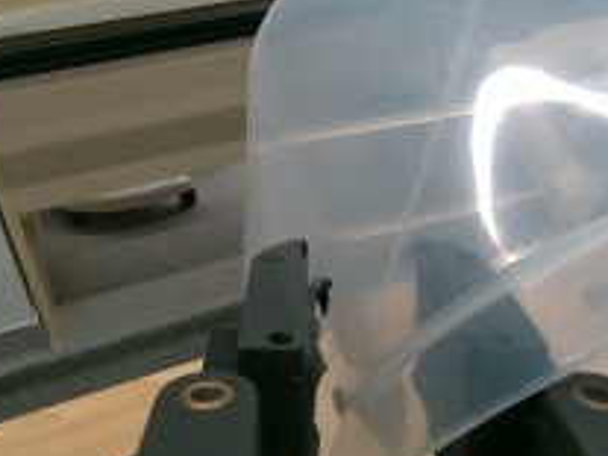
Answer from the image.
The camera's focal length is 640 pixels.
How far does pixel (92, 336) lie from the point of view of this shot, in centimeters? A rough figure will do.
Somewhere near 144 centimeters.
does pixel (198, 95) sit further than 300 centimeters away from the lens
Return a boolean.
false
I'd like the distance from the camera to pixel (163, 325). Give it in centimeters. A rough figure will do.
About 146 centimeters.
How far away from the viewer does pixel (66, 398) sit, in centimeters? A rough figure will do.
It's 127 centimeters away.
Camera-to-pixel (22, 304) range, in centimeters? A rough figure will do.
134 centimeters, roughly.
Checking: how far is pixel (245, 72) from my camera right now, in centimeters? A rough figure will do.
136 centimeters or so.
